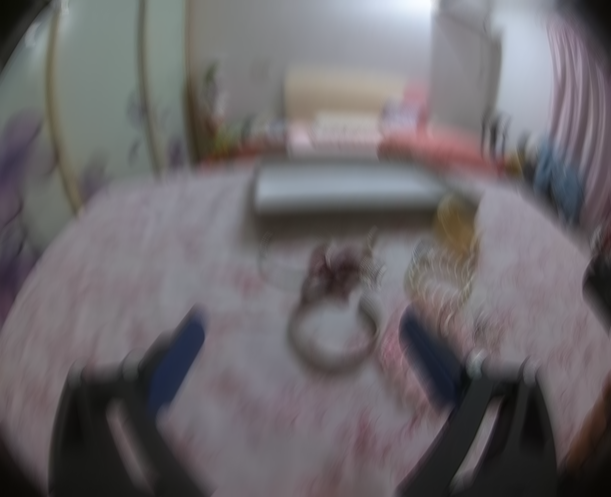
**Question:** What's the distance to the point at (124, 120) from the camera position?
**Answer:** 82.3 cm

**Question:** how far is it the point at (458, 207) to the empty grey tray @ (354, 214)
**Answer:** 14.3 cm

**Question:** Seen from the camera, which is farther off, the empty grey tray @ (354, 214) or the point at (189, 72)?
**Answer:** The point at (189, 72)

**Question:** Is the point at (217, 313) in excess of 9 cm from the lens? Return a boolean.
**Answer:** True

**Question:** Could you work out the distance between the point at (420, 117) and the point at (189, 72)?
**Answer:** 229.5 cm

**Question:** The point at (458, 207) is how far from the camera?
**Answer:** 25.5 cm

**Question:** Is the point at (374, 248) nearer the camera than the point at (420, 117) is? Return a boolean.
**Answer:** True

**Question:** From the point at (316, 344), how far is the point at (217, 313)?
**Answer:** 8.3 cm

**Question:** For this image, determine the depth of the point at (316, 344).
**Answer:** 15.7 cm

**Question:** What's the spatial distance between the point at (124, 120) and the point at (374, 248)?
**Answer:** 136.8 cm

